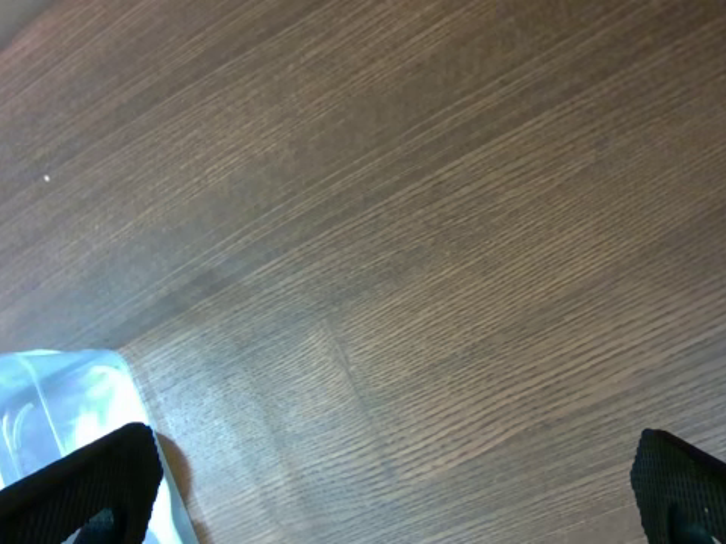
Q: Could you estimate how far the point at column 569, row 451 is from the camera? Reply in plain English.
A: Along the camera's viewing axis, the point at column 569, row 451 is 9.2 inches out.
Q: How far off is the point at column 328, row 239 from the point at column 351, row 301? Reply in plain English.
A: The 3D distance between the point at column 351, row 301 and the point at column 328, row 239 comes to 1.5 inches.
Q: How far away from the viewer does the point at column 183, row 222 sit? Reply in plain English.
A: The distance between the lens and the point at column 183, row 222 is 12.1 inches.
